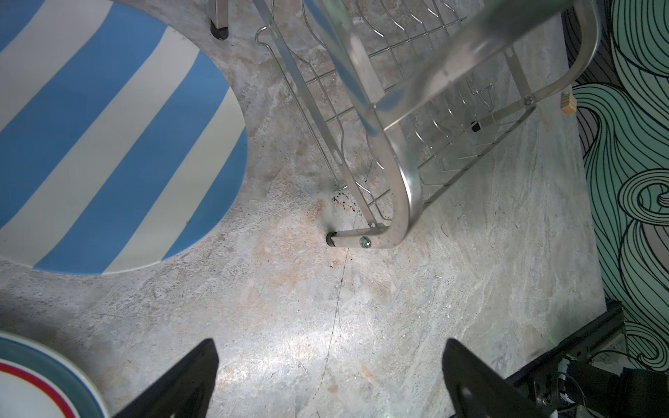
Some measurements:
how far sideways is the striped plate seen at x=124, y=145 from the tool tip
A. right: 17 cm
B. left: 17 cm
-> B
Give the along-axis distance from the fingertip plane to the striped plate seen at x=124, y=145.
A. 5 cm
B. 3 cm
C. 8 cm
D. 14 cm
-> D
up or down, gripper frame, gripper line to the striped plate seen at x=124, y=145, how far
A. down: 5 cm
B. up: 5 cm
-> B
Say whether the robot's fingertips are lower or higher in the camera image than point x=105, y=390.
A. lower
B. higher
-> B
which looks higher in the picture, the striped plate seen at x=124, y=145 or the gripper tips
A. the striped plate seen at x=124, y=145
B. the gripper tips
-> A
